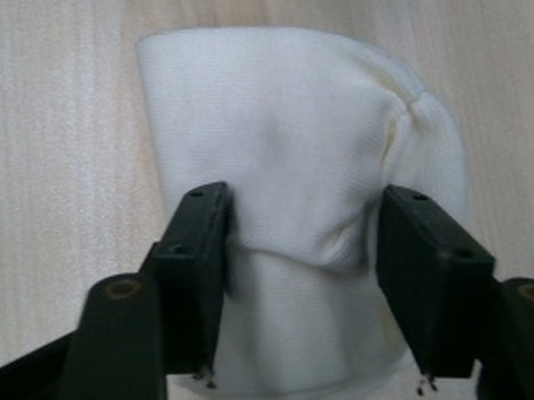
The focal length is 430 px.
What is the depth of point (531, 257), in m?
0.118
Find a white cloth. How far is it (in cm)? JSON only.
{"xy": [297, 116], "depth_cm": 8.6}
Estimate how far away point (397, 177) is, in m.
0.090
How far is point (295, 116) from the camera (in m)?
0.086
